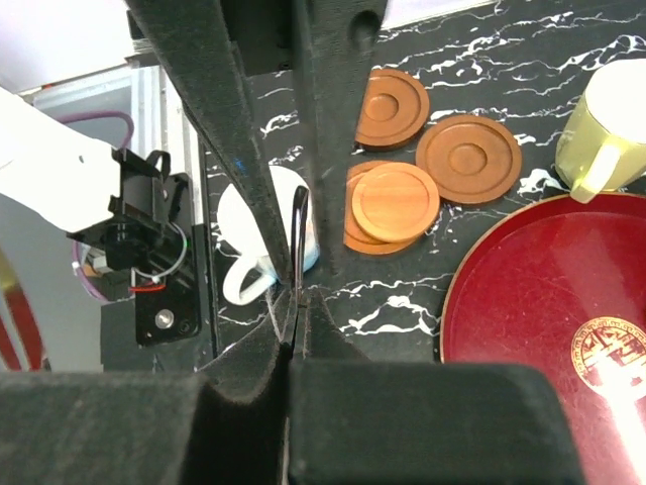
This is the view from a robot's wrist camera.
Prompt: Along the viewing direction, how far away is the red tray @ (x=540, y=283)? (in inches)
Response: 16.2

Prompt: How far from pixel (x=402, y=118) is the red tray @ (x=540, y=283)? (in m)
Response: 0.230

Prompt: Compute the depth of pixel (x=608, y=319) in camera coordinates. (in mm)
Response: 390

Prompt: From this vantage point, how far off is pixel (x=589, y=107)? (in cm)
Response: 35.1

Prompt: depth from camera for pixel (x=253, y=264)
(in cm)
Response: 38.7

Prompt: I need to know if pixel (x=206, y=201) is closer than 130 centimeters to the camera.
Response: Yes.

